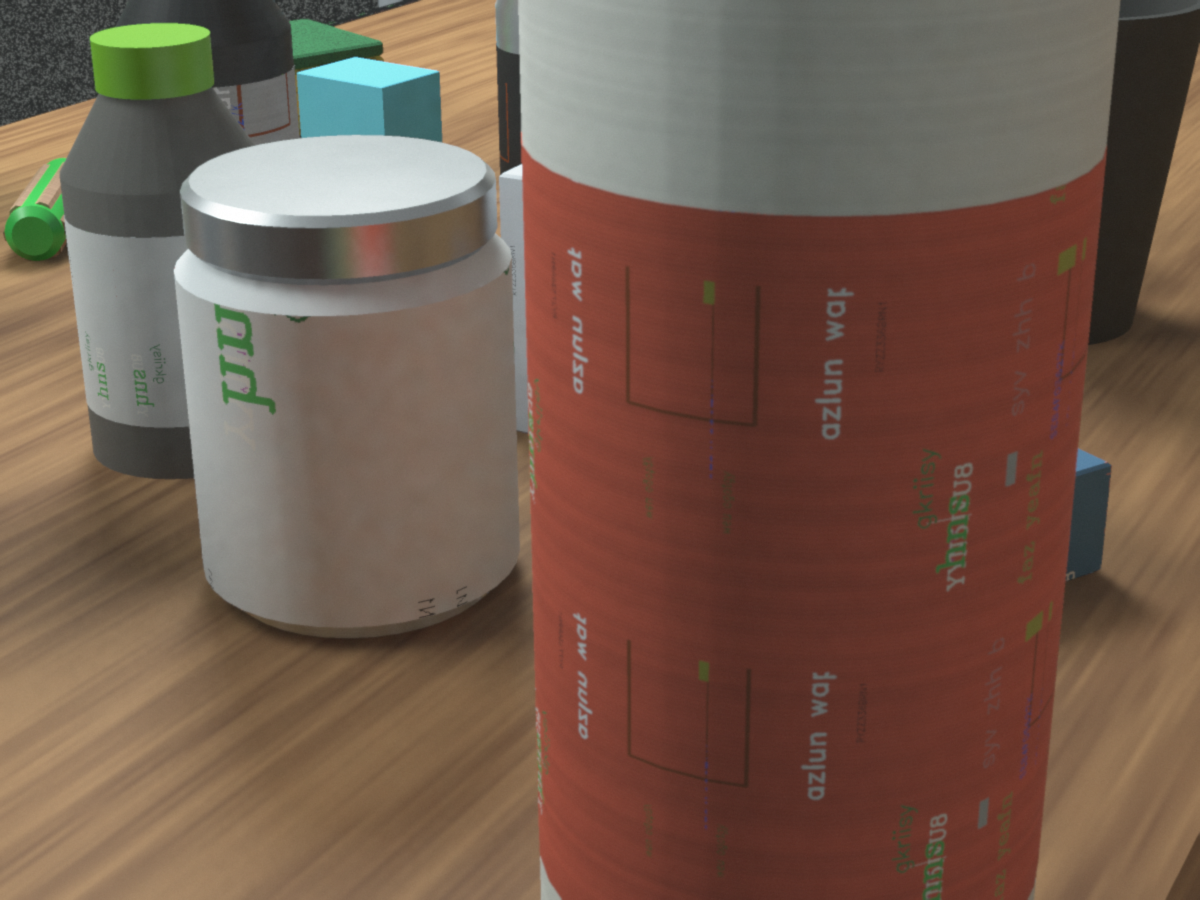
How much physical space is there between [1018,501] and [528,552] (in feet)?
0.800

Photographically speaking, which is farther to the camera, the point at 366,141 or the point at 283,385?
the point at 366,141

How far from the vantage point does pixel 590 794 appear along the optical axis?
0.273 metres

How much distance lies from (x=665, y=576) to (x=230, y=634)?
0.218 meters

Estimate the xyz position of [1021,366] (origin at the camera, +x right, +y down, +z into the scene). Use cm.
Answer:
(5.2, -1.0, 24.1)

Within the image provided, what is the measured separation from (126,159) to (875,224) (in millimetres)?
312

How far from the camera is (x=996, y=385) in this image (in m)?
0.239

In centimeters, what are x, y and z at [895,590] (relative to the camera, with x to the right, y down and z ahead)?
(3.7, 1.7, 24.5)

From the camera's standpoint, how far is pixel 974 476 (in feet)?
0.797

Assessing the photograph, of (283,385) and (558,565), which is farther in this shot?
(283,385)

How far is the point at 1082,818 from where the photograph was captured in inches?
14.81

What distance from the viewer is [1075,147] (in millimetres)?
236

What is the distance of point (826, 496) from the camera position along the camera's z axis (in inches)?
9.40

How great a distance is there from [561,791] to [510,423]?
177mm

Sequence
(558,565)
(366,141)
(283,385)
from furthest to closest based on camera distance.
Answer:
(366,141)
(283,385)
(558,565)

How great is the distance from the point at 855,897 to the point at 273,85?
0.423m

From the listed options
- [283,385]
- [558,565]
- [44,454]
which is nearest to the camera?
[558,565]

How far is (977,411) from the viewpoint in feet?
0.785

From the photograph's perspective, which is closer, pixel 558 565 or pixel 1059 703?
pixel 558 565

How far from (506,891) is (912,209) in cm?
17.8

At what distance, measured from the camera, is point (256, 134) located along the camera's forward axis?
2.044 feet

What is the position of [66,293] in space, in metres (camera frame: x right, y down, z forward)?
(-0.180, -0.053, 0.664)

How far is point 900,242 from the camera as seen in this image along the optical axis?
0.744ft
